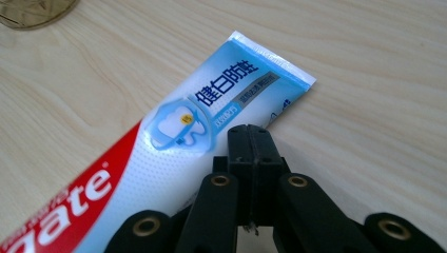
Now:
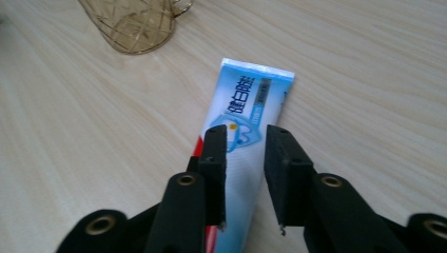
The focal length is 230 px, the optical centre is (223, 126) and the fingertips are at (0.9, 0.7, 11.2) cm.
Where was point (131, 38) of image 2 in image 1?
[22, 10]
